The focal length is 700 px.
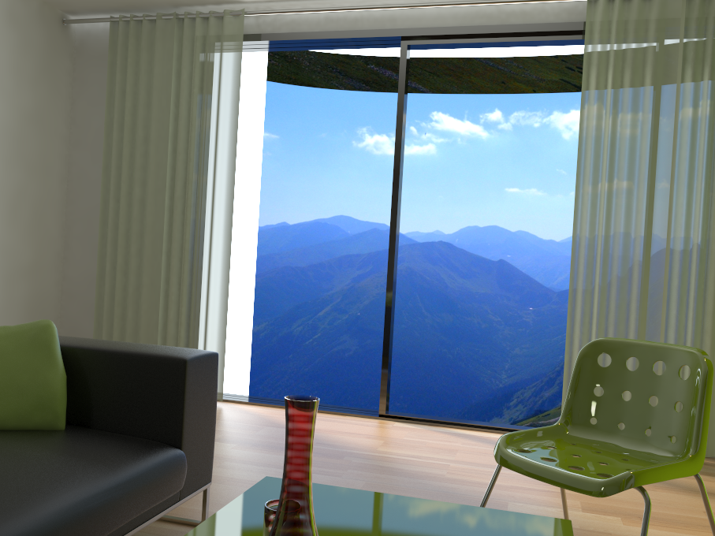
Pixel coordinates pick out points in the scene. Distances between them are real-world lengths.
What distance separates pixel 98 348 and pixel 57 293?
298 centimetres

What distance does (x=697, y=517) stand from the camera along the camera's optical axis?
9.49 ft

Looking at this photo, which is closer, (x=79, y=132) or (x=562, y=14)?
(x=562, y=14)

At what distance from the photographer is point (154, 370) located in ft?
7.38

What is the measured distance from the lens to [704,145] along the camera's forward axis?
389 cm

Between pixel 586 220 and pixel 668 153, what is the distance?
565mm

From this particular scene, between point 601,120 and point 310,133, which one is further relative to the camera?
point 310,133

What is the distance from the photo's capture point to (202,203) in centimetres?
463

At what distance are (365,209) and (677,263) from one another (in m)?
7.01

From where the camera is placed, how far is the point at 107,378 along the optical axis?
7.52 ft

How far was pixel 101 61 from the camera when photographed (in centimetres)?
499

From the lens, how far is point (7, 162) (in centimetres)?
446

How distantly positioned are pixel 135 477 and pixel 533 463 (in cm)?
113

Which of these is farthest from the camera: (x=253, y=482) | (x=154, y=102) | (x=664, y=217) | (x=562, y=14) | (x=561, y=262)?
(x=561, y=262)

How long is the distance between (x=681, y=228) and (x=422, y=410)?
7.11 metres

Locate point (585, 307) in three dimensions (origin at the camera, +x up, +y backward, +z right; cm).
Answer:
(-23, -402, 130)

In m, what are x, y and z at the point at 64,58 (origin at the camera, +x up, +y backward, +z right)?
(1.49, -4.95, -2.09)

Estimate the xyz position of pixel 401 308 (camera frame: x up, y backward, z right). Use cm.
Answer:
(-62, -1062, 67)

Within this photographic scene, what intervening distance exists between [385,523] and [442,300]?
900 centimetres

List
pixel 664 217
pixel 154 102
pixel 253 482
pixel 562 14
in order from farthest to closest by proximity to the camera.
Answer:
pixel 154 102 → pixel 562 14 → pixel 664 217 → pixel 253 482

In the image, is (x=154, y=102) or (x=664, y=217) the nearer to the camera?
(x=664, y=217)

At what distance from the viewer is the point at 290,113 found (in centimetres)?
1052

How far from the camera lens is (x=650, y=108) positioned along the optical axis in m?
3.95
